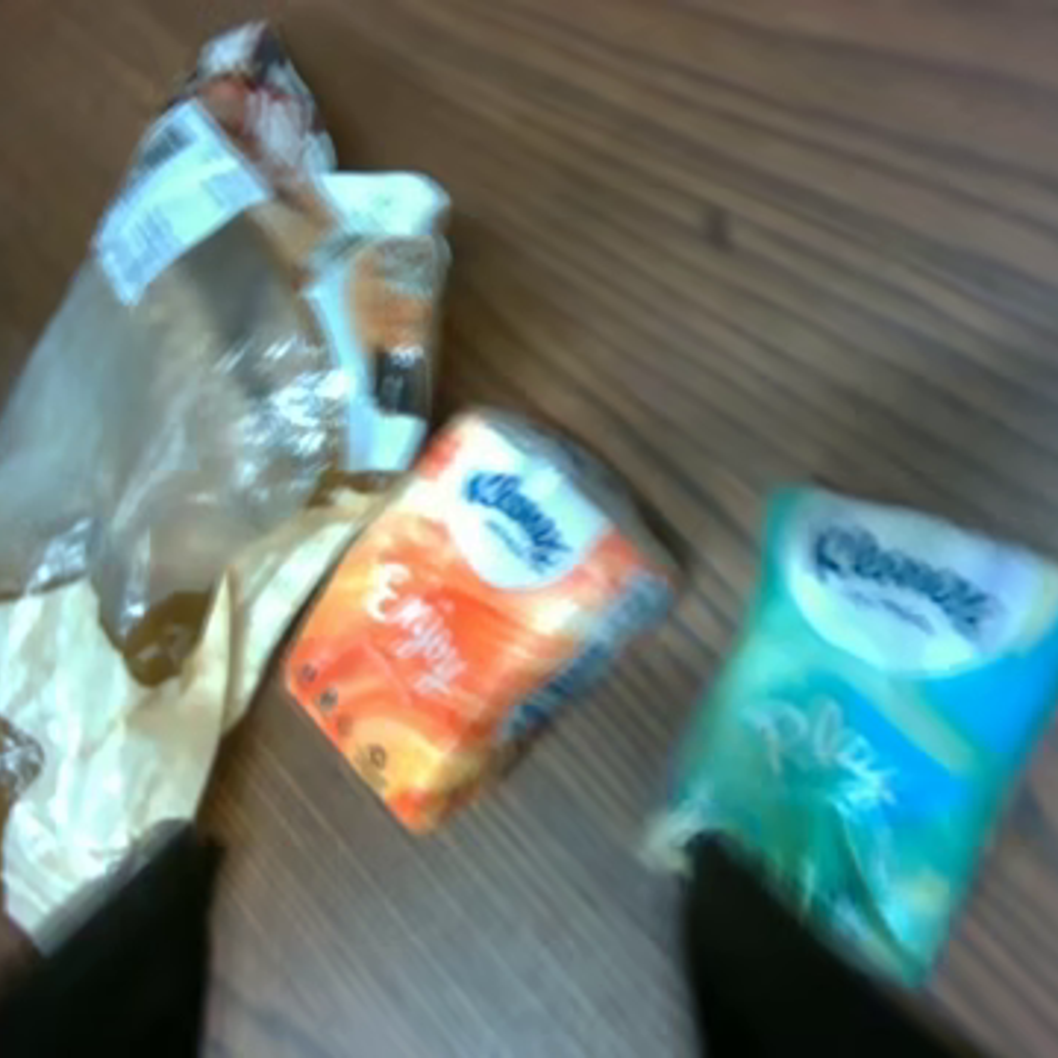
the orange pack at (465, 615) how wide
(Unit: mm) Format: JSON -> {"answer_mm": 52}
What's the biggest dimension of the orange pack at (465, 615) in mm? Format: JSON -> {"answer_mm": 80}
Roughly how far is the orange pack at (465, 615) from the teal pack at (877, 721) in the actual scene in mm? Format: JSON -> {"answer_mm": 75}
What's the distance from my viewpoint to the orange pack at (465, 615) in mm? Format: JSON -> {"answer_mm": 186}
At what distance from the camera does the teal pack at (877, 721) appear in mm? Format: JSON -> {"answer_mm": 152}
